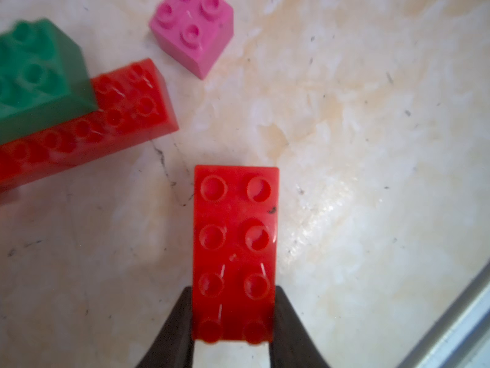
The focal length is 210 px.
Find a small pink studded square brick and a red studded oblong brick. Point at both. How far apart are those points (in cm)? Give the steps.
Small pink studded square brick: pixel (191, 26), depth: about 9.9 cm
Red studded oblong brick: pixel (236, 192), depth: about 7.8 cm
Offset across the image: about 7.7 cm
Depth offset = 9.9 - 7.8 = 2.1 cm
Distance = sqrt(offset across the image^2 + depth offset^2) = sqrt(7.7^2 + 2.1^2) = 8.0 cm
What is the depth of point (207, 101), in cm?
12.2
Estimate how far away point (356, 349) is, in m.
0.120
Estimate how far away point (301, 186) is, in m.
0.121
